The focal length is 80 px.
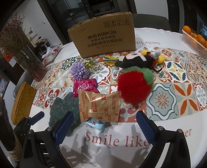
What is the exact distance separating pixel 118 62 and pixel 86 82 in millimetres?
108

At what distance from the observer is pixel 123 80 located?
0.15 meters

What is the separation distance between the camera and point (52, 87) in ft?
0.98

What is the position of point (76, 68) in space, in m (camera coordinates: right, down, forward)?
(-0.083, -0.062, 0.219)

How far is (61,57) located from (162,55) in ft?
1.81

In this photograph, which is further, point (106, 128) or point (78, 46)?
point (78, 46)

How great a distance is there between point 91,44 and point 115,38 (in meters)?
0.09

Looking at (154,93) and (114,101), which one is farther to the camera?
(154,93)

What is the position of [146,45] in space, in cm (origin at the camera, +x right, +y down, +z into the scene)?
(18.1, -18.8, 27.5)

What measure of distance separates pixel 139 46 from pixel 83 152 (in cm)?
41.6

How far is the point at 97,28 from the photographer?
0.20 meters

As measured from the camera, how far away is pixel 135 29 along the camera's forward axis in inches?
15.67

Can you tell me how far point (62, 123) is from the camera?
0.257 feet

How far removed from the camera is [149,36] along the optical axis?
0.32 meters

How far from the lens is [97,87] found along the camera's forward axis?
22.8cm

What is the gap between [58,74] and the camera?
0.34 metres

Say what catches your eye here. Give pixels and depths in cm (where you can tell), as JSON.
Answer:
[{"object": "red plush strawberry", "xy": [134, 86], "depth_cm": 13.9}, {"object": "pink packet", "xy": [84, 86], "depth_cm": 20.8}, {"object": "patterned runner", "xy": [181, 82]}, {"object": "gold biscuit packet", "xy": [99, 104], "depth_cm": 12.6}, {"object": "black mouse plush", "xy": [139, 60], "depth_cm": 16.6}, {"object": "white table", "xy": [129, 152], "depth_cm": 12.1}]

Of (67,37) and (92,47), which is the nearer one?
(92,47)
